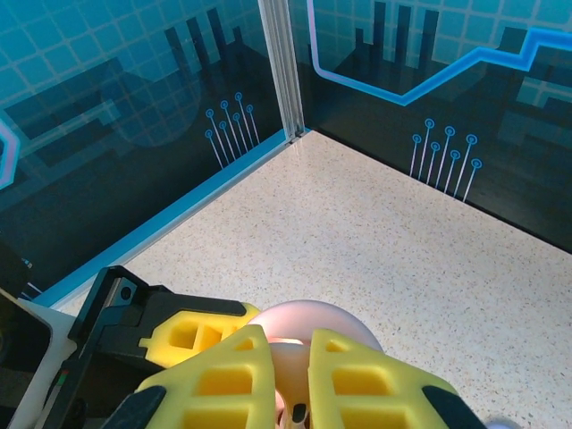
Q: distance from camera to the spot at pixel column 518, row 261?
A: Approximately 53.2 cm.
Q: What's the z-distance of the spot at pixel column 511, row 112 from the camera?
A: Approximately 47.6 cm.
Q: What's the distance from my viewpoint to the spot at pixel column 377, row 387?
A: Approximately 7.2 cm.
